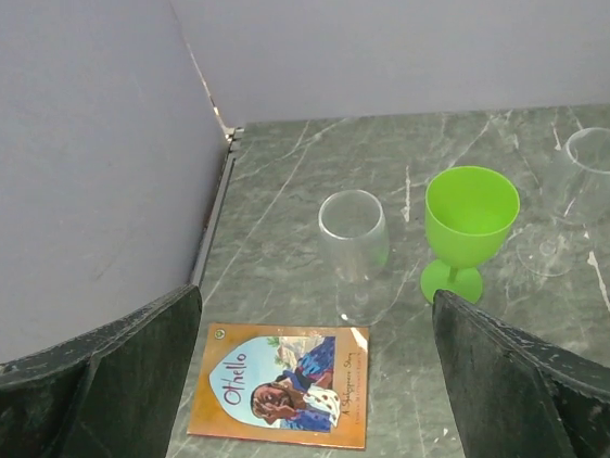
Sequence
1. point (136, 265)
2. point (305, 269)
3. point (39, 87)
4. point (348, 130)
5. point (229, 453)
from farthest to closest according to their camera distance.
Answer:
1. point (348, 130)
2. point (305, 269)
3. point (136, 265)
4. point (229, 453)
5. point (39, 87)

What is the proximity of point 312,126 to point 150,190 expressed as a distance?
30.9 centimetres

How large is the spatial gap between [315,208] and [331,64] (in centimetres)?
22.6

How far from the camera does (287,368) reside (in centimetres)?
48.5

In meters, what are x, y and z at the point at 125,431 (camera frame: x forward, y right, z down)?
(0.094, -0.040, 0.045)

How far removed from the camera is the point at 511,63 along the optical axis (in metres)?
0.616

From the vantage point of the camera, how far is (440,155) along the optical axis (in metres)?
0.644

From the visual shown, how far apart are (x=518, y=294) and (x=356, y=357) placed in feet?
0.685

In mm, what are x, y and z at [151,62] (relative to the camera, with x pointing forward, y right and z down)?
(548, -194, -210)

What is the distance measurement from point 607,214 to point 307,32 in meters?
0.477

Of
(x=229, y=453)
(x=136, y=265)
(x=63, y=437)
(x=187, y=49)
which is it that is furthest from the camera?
(x=187, y=49)

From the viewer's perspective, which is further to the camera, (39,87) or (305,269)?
(305,269)

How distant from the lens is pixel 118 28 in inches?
19.16

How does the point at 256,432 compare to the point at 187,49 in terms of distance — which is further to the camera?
the point at 187,49

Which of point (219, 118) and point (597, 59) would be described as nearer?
point (597, 59)

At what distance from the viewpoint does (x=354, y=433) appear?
43.4 cm

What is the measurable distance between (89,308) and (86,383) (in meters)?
0.390

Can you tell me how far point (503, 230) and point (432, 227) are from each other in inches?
2.42

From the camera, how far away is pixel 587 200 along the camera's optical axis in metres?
0.394

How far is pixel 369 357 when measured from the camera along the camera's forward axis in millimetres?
483

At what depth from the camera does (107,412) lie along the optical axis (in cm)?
8.6

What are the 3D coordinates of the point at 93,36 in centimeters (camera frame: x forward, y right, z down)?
(44.5, -21.6, -19.7)

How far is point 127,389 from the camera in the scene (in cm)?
9.5
